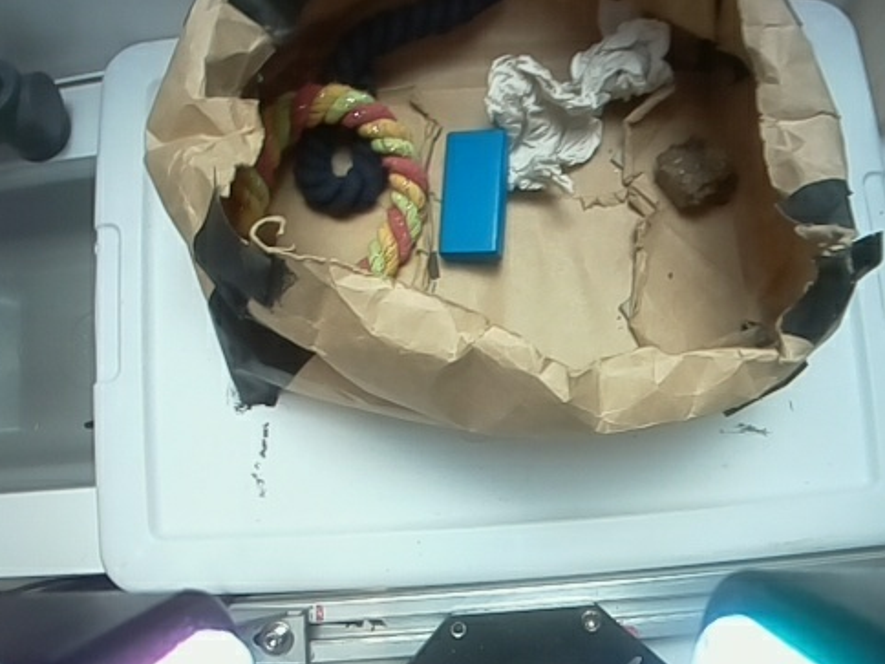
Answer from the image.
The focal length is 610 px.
<question>Looking at this photo, what's the depth of the block? Report lengths in m. Return JSON.</question>
<answer>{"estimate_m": 0.290}</answer>
<question>Before I do anything, I need to know how wide the block is. Report lengths in m. Return JSON.</question>
<answer>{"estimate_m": 0.030}</answer>
<question>How long is the block from one end to the other? Report lengths in m. Return JSON.</question>
<answer>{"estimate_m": 0.065}</answer>
